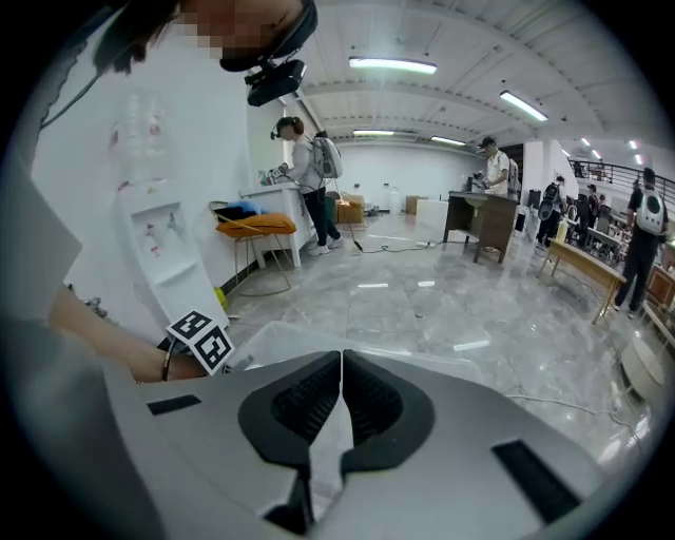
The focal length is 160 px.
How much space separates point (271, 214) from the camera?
110.3cm

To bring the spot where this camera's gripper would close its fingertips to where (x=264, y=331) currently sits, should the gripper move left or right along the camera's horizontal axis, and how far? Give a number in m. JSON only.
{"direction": "left", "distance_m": 0.237}

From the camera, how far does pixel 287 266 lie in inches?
67.56

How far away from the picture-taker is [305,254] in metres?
2.02

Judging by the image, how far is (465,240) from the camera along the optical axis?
2286 mm

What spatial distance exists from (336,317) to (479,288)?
1.23 metres

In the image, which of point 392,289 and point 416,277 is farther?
point 416,277

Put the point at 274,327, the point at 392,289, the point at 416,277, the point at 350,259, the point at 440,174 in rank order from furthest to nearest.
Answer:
the point at 440,174, the point at 350,259, the point at 416,277, the point at 392,289, the point at 274,327

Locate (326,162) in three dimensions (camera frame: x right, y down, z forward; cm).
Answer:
(-15.7, -113.0, 146.6)

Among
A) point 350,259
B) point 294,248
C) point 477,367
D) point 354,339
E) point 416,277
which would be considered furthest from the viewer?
point 350,259

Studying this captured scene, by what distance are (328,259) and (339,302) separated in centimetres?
80.3

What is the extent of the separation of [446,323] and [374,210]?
5.50 m

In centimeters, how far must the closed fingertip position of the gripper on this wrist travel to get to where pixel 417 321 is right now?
93.2

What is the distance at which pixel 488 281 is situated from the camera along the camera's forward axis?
121.2 centimetres

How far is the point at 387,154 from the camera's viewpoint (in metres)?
4.87

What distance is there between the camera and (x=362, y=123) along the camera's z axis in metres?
3.86

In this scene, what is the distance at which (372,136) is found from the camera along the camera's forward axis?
4618 mm

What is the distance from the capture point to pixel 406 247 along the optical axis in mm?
2138

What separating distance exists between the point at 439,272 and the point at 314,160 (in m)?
1.68

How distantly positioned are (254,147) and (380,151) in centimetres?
497.0

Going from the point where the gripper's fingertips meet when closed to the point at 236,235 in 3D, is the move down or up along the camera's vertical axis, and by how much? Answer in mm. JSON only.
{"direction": "up", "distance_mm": 305}

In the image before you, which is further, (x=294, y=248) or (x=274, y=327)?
(x=294, y=248)

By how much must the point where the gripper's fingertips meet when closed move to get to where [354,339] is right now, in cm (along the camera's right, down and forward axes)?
(7.7, 29.9, 69.7)

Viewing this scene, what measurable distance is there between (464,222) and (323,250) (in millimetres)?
2224

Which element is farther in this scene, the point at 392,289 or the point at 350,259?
the point at 350,259

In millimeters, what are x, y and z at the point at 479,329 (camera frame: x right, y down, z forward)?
(821, 344, 750)

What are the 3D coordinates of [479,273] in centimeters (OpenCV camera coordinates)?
(141.9, 1.7, 135.2)
